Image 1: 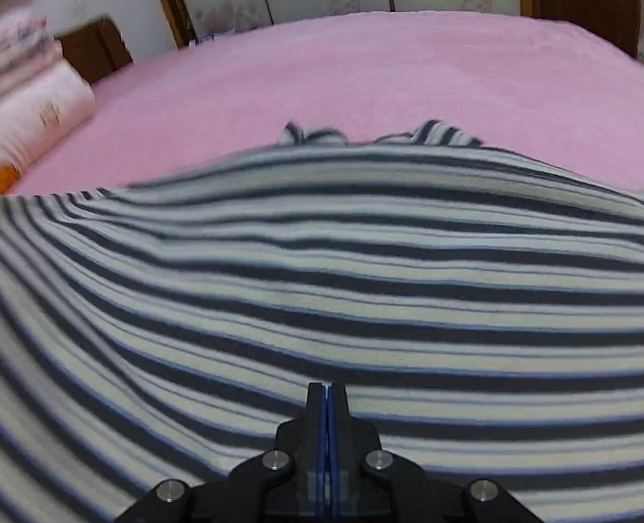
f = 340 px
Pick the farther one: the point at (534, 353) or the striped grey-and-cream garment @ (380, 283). the striped grey-and-cream garment @ (380, 283)
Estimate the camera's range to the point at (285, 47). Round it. approx. 64 centimetres
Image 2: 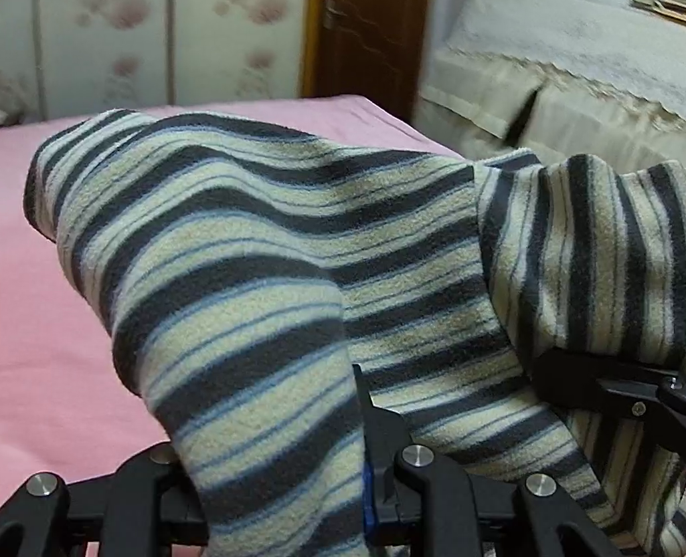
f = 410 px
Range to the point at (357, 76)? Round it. approx. 281 centimetres
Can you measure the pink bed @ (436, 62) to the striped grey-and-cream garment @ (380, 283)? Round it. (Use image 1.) approx. 39 centimetres
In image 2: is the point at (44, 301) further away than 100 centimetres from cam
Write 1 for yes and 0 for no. 0
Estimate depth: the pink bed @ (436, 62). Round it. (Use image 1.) approx. 38 centimetres
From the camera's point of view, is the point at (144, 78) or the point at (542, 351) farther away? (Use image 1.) the point at (144, 78)
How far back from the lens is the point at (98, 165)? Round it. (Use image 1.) approx. 39 centimetres
